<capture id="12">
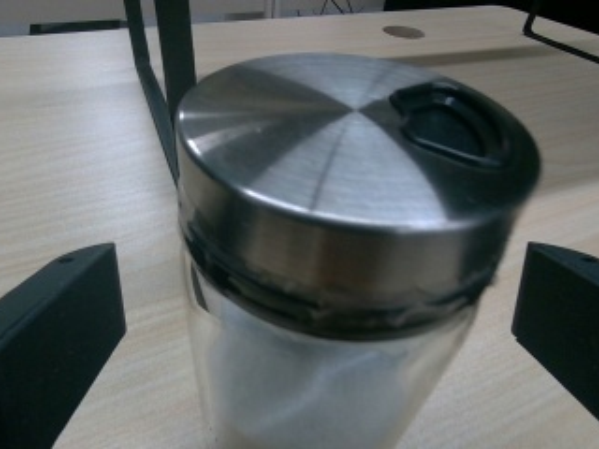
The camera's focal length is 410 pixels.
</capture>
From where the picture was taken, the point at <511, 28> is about 57.5 cm away.
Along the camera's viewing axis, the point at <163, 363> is 16.3 cm out.
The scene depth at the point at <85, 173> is 24.3 cm.
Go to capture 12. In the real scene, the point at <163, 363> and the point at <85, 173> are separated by 14.2 cm, point to point.
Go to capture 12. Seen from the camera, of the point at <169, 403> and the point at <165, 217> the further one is the point at <165, 217>.
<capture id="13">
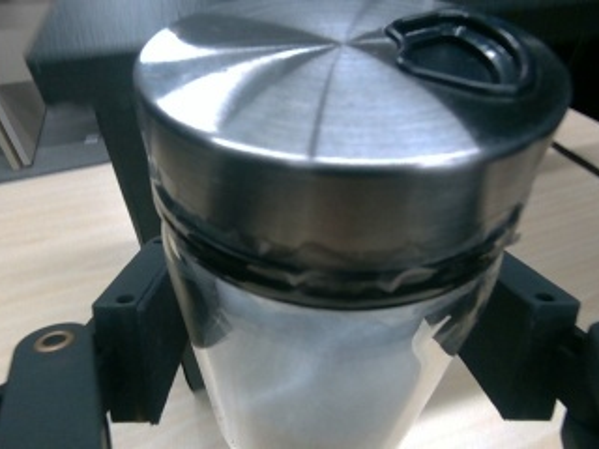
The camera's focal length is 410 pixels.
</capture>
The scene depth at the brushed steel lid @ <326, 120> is 5.2 cm.
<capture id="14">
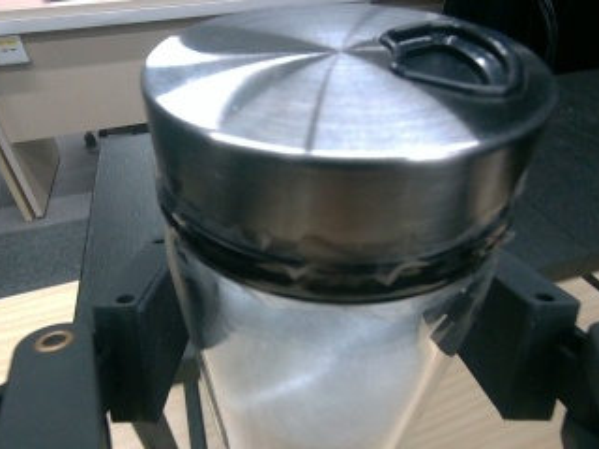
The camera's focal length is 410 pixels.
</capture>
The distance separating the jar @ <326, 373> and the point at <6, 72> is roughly 172.0 cm.
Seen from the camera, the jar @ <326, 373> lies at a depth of 6.7 cm.
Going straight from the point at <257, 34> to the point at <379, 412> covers 7.2 cm.
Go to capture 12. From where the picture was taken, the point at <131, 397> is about 15.1 cm away.
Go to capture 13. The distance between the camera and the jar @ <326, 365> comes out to 6.7 cm.
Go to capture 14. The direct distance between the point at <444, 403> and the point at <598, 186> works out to 21.7 cm.
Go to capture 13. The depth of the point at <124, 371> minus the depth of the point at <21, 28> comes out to -126.1 cm.
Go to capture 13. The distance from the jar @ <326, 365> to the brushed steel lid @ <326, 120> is 4.0 cm.
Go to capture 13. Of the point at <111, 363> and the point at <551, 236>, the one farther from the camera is the point at <551, 236>.
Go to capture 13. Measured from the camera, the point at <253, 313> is 6.2 cm away.
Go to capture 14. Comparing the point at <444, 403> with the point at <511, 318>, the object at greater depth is the point at <444, 403>.
